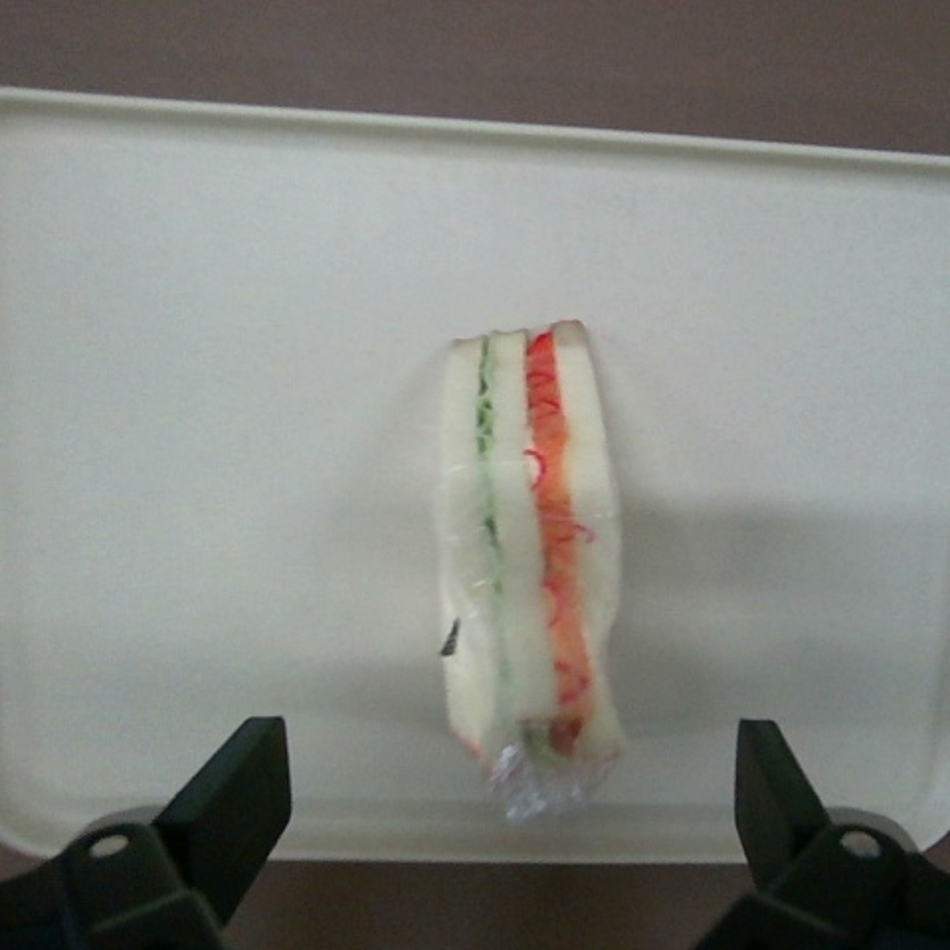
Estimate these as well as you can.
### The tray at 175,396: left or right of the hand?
Left.

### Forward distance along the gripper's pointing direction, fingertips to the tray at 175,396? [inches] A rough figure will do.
4 inches.

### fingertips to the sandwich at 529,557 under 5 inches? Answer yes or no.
Yes.

